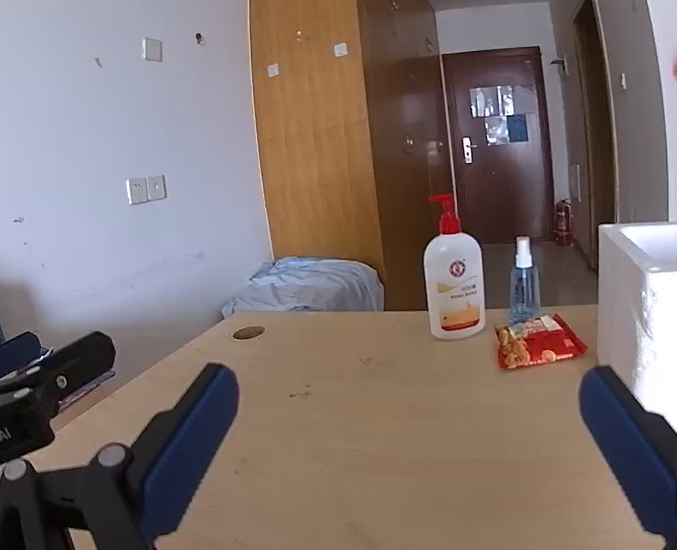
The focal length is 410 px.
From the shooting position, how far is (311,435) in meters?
0.391

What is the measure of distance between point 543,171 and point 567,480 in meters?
3.992

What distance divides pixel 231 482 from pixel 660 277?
39.1cm

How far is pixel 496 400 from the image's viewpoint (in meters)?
0.389

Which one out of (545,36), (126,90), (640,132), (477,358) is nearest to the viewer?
(477,358)

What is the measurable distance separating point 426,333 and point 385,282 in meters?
1.292

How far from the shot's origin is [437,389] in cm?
43.3

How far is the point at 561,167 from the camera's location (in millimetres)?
3508

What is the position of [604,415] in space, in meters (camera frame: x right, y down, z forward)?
(0.064, 0.037, 0.081)

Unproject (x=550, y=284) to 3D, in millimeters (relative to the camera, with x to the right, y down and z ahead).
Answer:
(1514, 85, 2651)

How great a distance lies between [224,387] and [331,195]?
179.8cm

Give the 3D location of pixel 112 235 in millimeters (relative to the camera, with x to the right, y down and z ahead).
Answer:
(-749, -114, 1186)

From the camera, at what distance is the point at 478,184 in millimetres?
3886

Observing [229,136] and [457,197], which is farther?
[457,197]

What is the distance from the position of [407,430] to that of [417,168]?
7.645 feet

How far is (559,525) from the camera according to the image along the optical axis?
0.712 ft

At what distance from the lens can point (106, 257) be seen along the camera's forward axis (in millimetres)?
1167

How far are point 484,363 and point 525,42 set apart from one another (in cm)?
405.4

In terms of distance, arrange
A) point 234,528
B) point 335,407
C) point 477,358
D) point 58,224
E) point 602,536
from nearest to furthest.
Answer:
point 602,536 → point 234,528 → point 335,407 → point 477,358 → point 58,224

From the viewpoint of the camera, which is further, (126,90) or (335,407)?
(126,90)

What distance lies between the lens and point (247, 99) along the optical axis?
1821 millimetres

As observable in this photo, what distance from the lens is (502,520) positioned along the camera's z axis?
24.0 cm

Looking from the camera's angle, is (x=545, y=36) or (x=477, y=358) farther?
(x=545, y=36)
